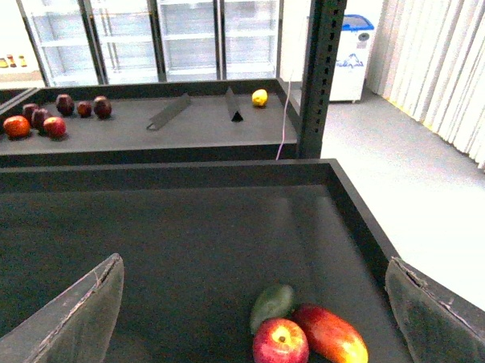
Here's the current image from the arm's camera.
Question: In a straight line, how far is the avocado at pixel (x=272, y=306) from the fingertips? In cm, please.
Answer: It measures 44.2 centimetres.

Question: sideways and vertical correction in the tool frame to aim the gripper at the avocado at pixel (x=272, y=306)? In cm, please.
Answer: Move the gripper 6.2 centimetres right and 33.8 centimetres down.

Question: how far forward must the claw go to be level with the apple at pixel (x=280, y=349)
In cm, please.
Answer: Approx. 19.3 centimetres.

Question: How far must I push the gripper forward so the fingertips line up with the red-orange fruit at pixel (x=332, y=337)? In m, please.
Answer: Roughly 0.221 metres.

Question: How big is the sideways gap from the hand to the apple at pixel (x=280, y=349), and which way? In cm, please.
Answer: Roughly 6.2 centimetres right.

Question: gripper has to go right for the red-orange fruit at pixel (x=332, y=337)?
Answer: yes

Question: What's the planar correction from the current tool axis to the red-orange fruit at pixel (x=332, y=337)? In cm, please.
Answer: It's 14.3 centimetres right and 34.0 centimetres down.

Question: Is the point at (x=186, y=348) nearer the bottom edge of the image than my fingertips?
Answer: Yes.

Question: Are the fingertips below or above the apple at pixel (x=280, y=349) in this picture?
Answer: The fingertips appear above the apple at pixel (x=280, y=349) in the picture.

